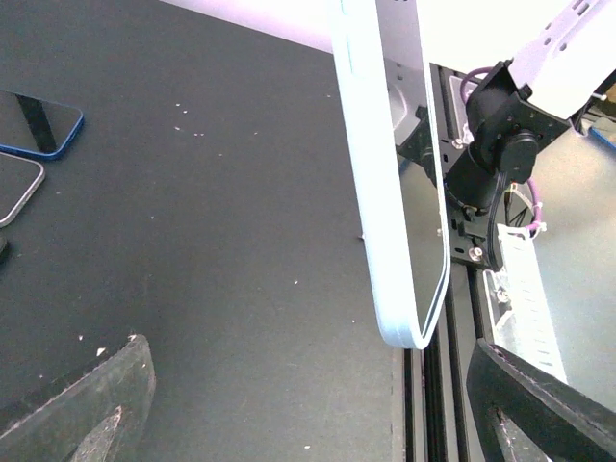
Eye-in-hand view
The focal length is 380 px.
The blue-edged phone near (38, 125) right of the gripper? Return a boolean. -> False
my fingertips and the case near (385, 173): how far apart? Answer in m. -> About 0.053 meters.
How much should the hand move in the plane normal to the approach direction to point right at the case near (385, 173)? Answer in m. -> The gripper should go 0.019 meters to the right and 0.043 meters up.
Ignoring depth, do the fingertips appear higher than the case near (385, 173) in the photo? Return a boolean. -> False.
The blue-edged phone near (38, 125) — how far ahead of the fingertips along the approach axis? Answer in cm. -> Estimated 29.9 centimeters.
